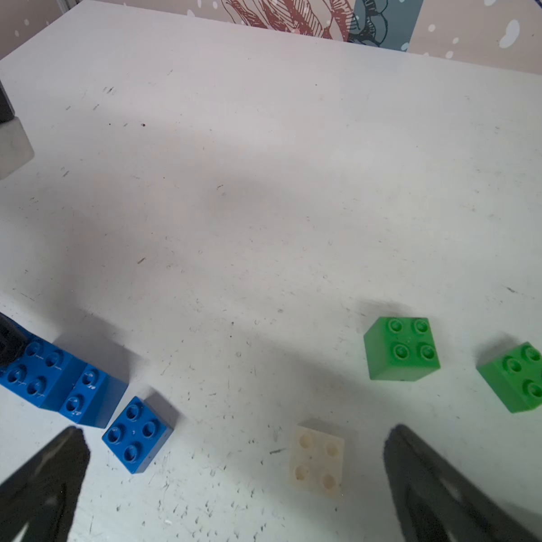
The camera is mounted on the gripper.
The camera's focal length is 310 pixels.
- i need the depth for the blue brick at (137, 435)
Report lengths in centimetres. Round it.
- Around 20 centimetres.
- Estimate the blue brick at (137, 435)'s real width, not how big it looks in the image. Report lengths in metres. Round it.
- It's about 0.03 metres across.
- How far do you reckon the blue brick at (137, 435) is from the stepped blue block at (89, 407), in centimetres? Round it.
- That's roughly 4 centimetres.
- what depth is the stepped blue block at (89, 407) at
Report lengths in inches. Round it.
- About 8 inches.
